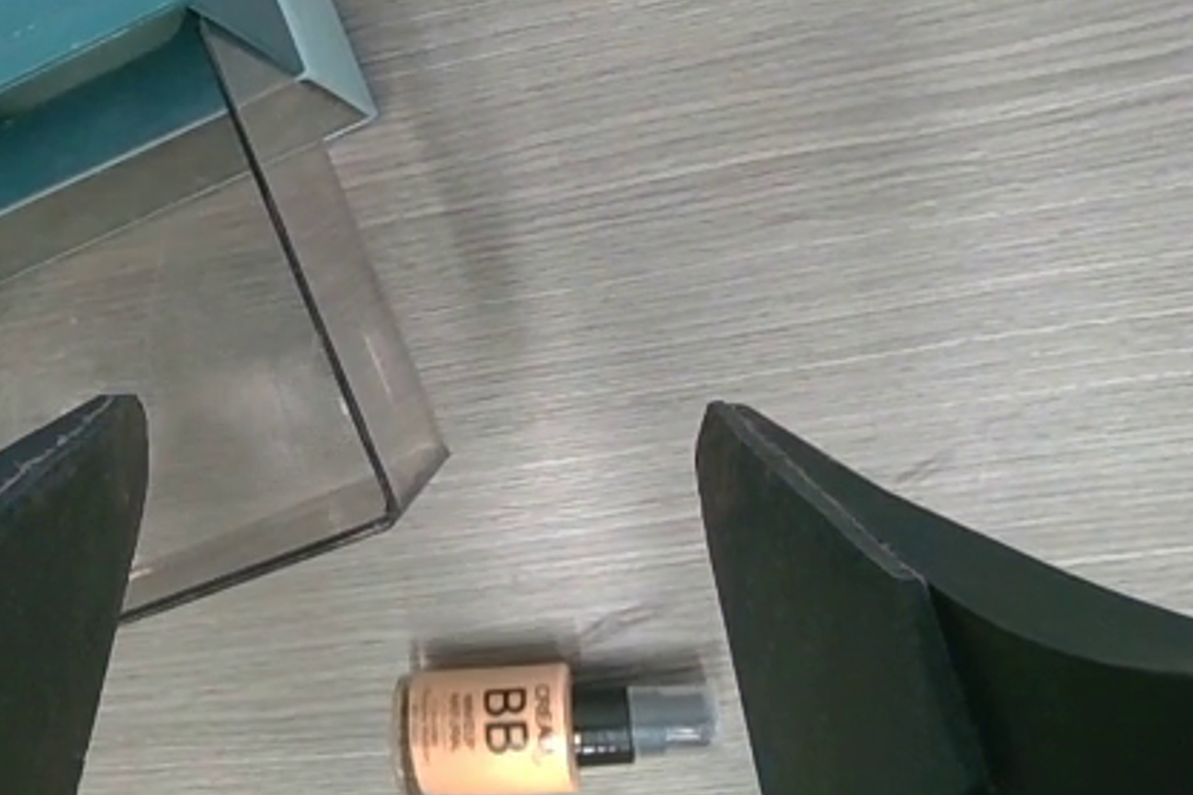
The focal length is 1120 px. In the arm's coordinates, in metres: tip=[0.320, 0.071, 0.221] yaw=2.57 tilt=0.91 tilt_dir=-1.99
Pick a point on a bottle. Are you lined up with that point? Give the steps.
Bottle: pixel (510, 730)
Spot straight below the gripper: (555, 362)
Error right in the picture ≈ -0.010 m
Error up in the picture ≈ -0.106 m
Picture right, in the arm's axes = (cos(yaw), sin(yaw)) = (cos(2.57), sin(2.57)) = (-0.841, 0.541)
Picture up, in the arm's axes = (-sin(yaw), cos(yaw)) = (-0.541, -0.841)
Move = error right × picture right + error up × picture up = -0.010 × (-0.841, 0.541) + (-0.106) × (-0.541, -0.841) = (0.066, 0.084) m
New position = tip + move = (0.320, 0.071) + (0.066, 0.084) = (0.386, 0.155) m
Distance to move = √(0.066² + 0.084²) = 0.107 m
Lined up (within 0.02 m)? 0.107 ≥ 0.02, so no
